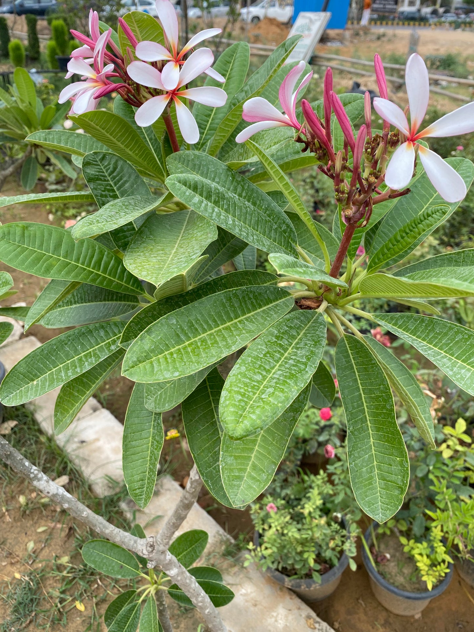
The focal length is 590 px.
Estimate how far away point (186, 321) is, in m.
0.673
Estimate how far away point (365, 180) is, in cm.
66.0
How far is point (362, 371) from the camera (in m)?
0.750
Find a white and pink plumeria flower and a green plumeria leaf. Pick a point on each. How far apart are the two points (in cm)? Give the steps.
White and pink plumeria flower: at (176, 93), depth: about 68.6 cm
Green plumeria leaf: at (371, 432), depth: about 72.9 cm
Difference across the image: about 46.4 cm
Depth difference = 72.9 - 68.6 = 4.3 cm
Total distance = sqrt(difference across the image^2 + depth difference^2) = sqrt(46.4^2 + 4.3^2) = 46.6 cm
